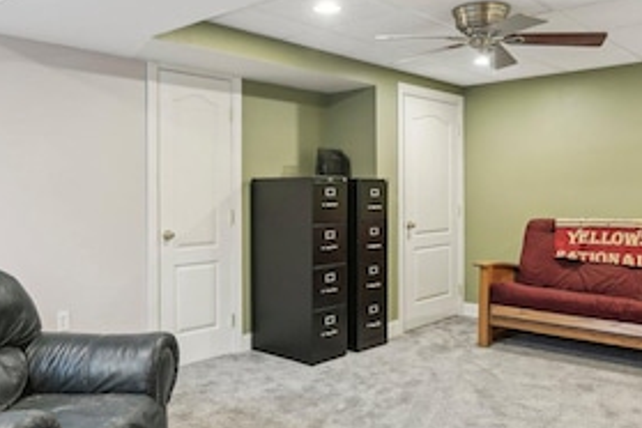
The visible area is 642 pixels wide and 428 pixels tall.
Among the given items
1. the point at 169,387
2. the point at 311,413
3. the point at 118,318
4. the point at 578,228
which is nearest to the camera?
the point at 169,387

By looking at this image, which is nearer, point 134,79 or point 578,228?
point 134,79

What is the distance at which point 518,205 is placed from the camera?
566 cm

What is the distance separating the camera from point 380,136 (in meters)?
5.12

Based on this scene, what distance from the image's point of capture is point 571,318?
14.7 feet

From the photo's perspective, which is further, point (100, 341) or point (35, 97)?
point (35, 97)

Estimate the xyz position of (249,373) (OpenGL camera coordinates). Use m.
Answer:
(-0.49, -1.09, -4.20)

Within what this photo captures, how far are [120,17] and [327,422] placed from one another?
7.84 feet

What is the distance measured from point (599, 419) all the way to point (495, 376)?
858mm

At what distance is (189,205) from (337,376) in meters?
1.61

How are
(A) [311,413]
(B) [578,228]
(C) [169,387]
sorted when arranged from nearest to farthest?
(C) [169,387], (A) [311,413], (B) [578,228]

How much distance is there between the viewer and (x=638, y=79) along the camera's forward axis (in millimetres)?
4940

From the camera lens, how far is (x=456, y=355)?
182 inches

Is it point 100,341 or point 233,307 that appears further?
point 233,307

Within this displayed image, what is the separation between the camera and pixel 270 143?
5095 millimetres

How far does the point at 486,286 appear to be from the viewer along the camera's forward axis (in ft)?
16.0

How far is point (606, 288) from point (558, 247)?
0.49 metres

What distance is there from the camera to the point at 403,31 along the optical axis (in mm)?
4043

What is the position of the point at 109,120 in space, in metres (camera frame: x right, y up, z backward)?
(-1.38, 0.61, -4.00)

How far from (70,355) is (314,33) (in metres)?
2.57

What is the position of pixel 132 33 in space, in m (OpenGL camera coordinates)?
(-1.07, 1.03, -3.46)

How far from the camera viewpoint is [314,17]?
3.70 metres

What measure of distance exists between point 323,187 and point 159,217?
1.18m
